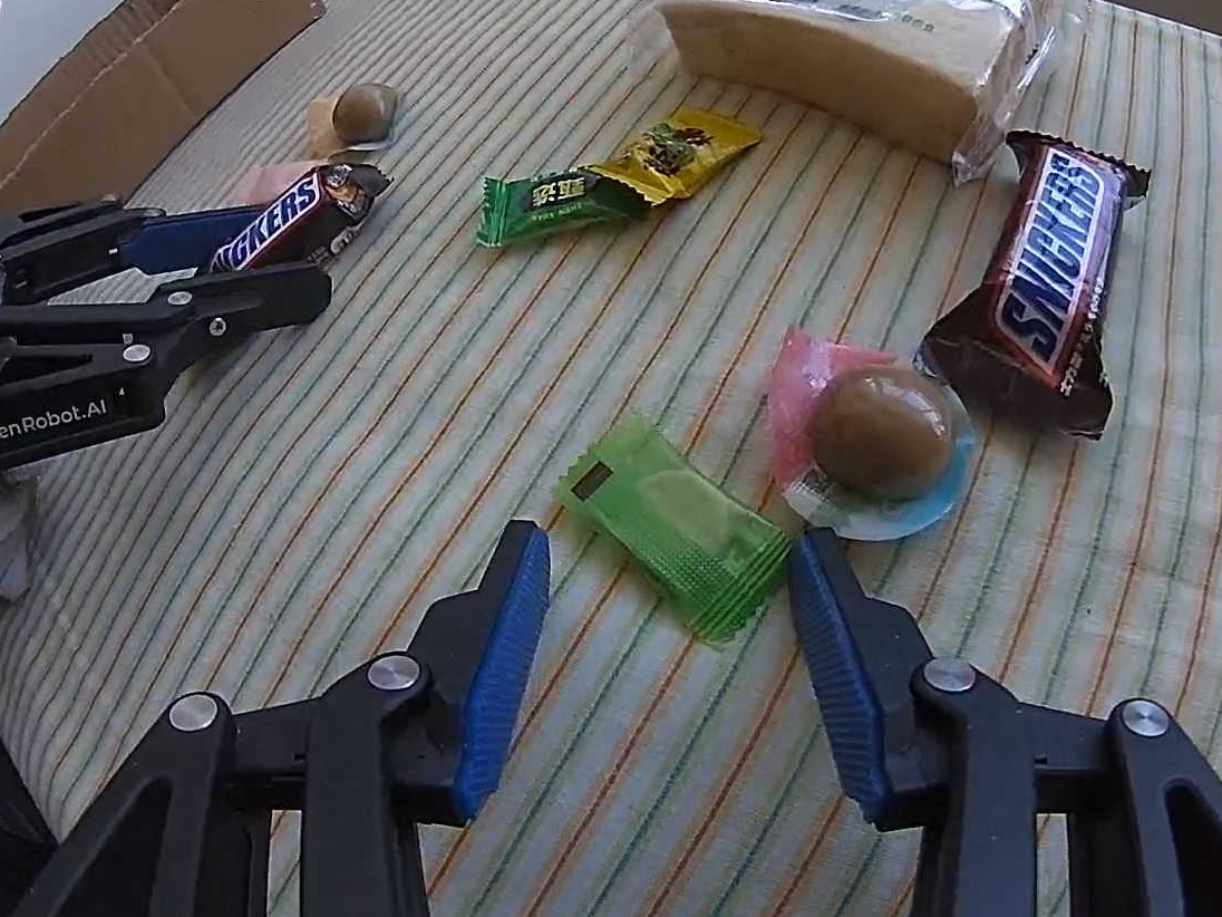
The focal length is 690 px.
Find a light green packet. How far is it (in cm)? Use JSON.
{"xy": [676, 524], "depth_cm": 12.7}
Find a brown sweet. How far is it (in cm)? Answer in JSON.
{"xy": [882, 430], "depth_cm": 11.9}
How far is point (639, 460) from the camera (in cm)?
13.7
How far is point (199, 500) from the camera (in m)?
0.157
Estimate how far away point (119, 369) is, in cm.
11.5
